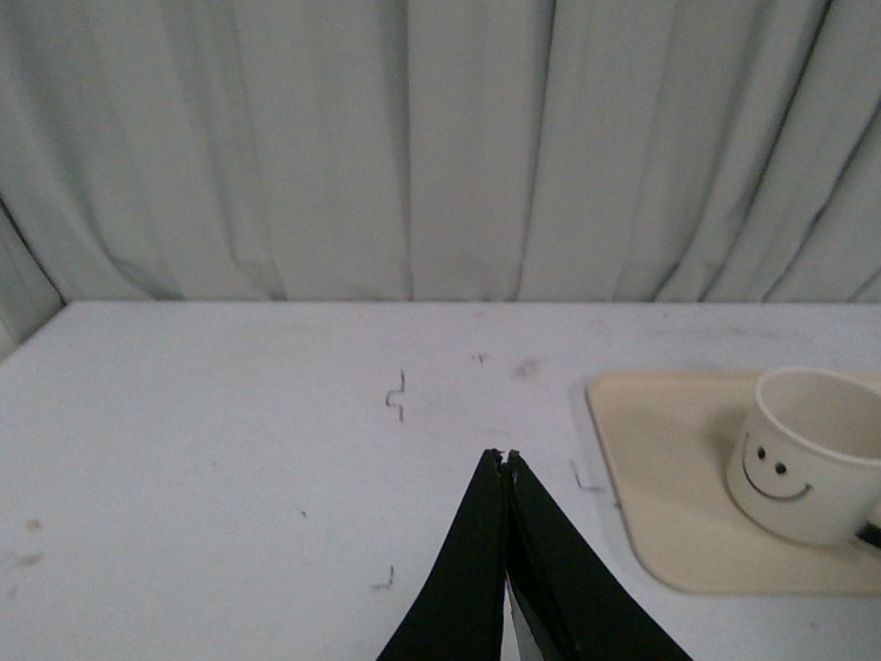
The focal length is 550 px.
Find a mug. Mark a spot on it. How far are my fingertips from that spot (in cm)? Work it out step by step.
Where the fingertips would meet: pixel (488, 454), depth: about 10.2 cm
Mug: pixel (803, 475), depth: about 32.3 cm
Forward = object depth - fingertip depth = 32.3 - 10.2 = 22.1 cm
Right of the fingertips: about 20.7 cm
Down from the fingertips: about 6.0 cm
Total distance = sqrt(forward^2 + right^2 + down^2) = sqrt(22.1^2 + 20.7^2 + 6.0^2) = 30.9 cm
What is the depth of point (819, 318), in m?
0.60
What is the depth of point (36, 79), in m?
0.47
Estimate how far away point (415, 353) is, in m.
0.55
